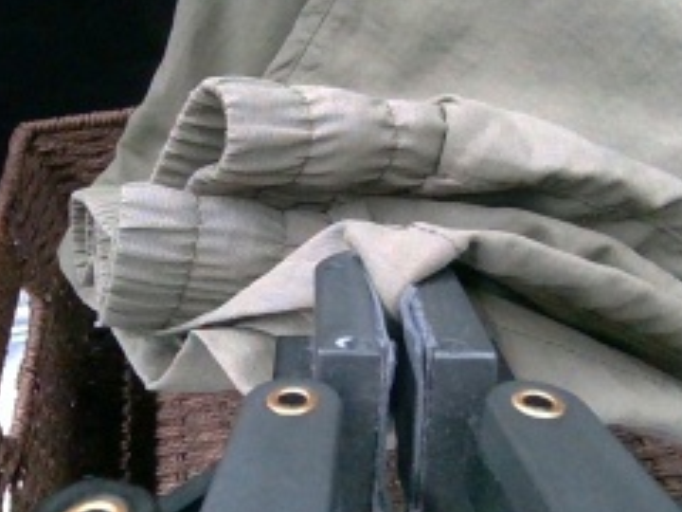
<question>Please report the distance between the lens and pixel (186, 231). Use centimeters. Round it. Tell me briefly.</question>
<answer>13 cm, roughly.</answer>
<question>What depth would a depth sensor at the camera report for pixel (350, 385)? Use centimeters. Round it. Tell me briefly.</question>
<answer>Estimated at 8 cm.</answer>
<question>Which of pixel (32, 416) or pixel (95, 132) is the shorter distance from the camera? Tell me briefly.</question>
<answer>Pixel (32, 416), by the look of it.</answer>
<question>From where this photo was taken, how far away is pixel (314, 251)? Use centimeters. Round it. Tell me briefly.</question>
<answer>Looks like 12 cm.</answer>
<question>what depth is pixel (439, 442) at
Use centimeters. Round it. Tell me briefly.</question>
<answer>It's about 8 cm away.</answer>
<question>So how far is pixel (314, 251) from pixel (194, 302)? Use centimeters. Round it. Tell me briefly.</question>
<answer>I get 4 cm.</answer>
<question>Distance of pixel (194, 302) from the lens? Use centimeters. Round it. Tell me briefly.</question>
<answer>Close to 14 cm.</answer>
